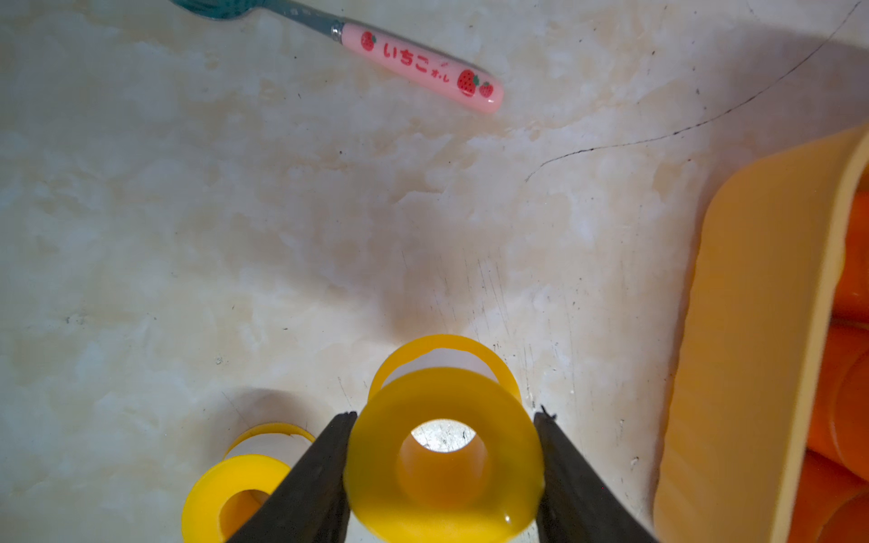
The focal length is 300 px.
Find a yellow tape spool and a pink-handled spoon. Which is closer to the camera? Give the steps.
Yellow tape spool: pixel (421, 494), depth ≈ 8.1 cm
Pink-handled spoon: pixel (439, 72), depth ≈ 14.2 cm
Compare the depths: 8.1 < 14.2
Answer: yellow tape spool
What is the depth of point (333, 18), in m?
0.146
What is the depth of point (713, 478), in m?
0.128
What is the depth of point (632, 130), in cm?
16.0
